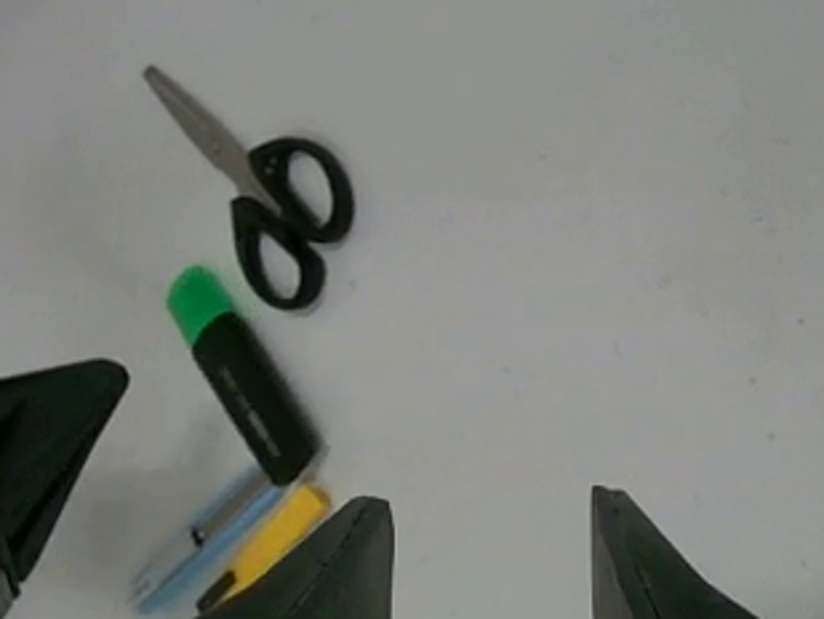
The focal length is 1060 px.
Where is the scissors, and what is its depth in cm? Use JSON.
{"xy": [270, 212], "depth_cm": 40.1}
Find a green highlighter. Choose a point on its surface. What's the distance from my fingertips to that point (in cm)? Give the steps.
Where the fingertips would meet: at (490, 515), depth ≈ 14.9 cm
Green highlighter: at (241, 372), depth ≈ 40.1 cm
Forward = object depth − fingertip depth = 40.1 − 14.9 = 25.2 cm
Right of the fingertips ≈ -10.4 cm
Down from the fingertips ≈ -2.2 cm
Straight-line distance = √(forward² + right² + down²) = √(25.2² + (-10.4)² + (-2.2)²) = 27.4 cm
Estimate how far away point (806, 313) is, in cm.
26.9
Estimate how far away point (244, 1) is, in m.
0.42
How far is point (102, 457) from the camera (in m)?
0.50
